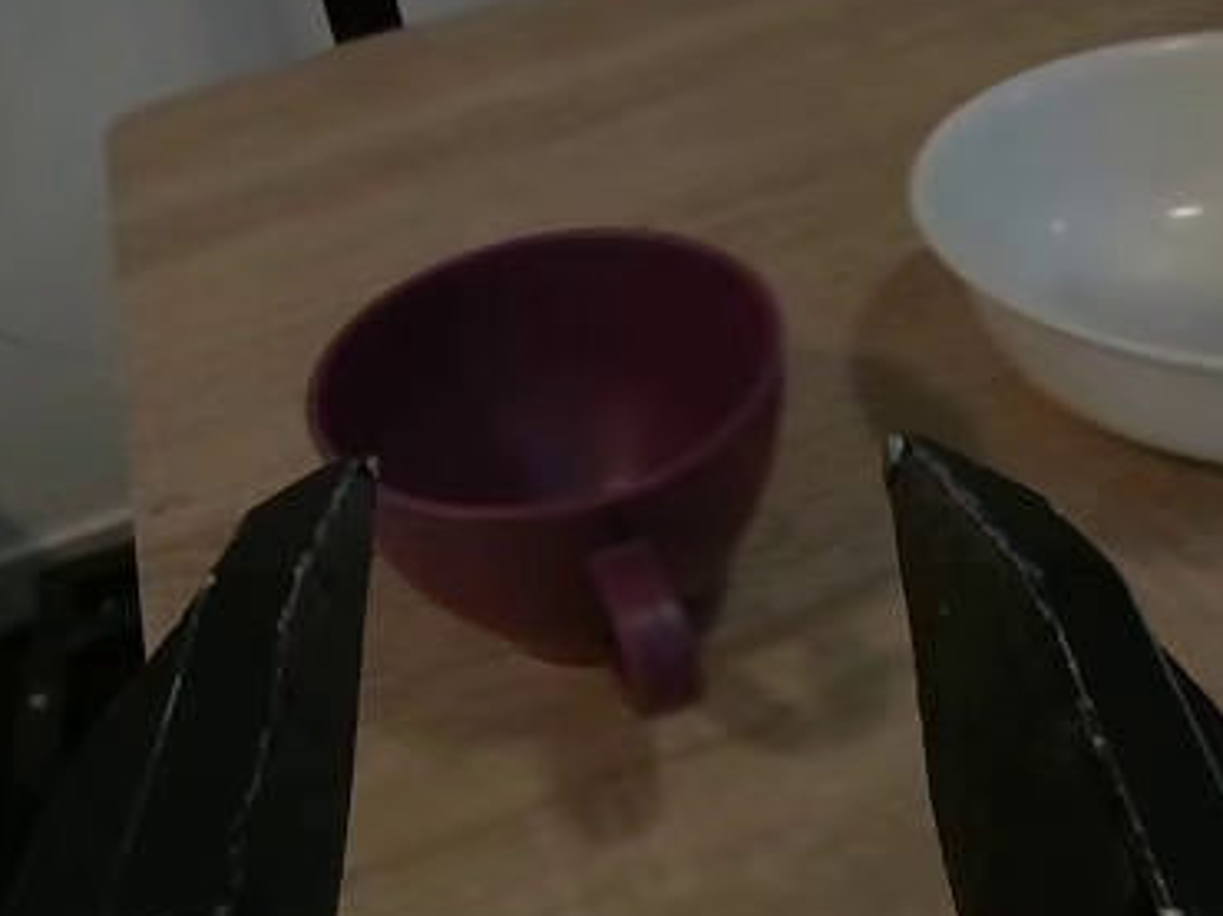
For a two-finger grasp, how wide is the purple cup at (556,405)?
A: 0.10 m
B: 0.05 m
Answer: A
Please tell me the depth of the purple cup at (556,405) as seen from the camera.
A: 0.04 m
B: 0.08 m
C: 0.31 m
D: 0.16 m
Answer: C
